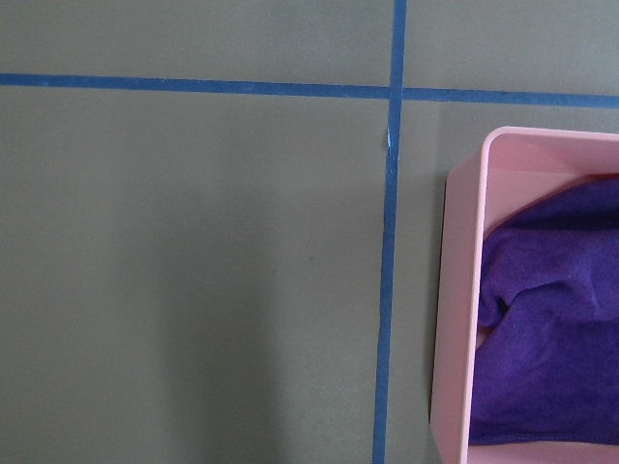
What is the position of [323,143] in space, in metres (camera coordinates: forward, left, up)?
(0.368, -0.011, 0.072)

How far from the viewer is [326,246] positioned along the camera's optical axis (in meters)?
0.369

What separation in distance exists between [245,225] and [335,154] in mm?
95

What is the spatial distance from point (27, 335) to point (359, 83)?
347 mm

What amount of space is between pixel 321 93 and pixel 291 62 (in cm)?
3.5

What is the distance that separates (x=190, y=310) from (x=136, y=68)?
0.674 ft

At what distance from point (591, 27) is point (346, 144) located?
22.2 centimetres

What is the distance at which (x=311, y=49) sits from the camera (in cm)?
36.7

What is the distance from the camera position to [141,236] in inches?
14.56

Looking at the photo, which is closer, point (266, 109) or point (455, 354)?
point (455, 354)

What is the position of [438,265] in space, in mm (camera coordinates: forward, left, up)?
(370, -106, -29)

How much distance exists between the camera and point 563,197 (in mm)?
357

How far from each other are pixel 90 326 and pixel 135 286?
5.1 centimetres

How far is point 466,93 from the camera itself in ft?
1.201

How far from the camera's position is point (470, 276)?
283mm

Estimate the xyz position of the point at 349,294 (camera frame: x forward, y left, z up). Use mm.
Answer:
(369, -32, -53)

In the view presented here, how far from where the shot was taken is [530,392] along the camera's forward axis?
1.194ft

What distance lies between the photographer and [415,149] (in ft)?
1.204

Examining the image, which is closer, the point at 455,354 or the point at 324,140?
the point at 455,354

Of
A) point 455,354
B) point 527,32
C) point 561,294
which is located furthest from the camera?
point 527,32

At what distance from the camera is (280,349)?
370 mm

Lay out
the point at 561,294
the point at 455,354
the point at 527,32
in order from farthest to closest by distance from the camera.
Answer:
the point at 527,32 → the point at 561,294 → the point at 455,354

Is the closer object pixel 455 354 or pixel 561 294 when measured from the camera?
pixel 455 354
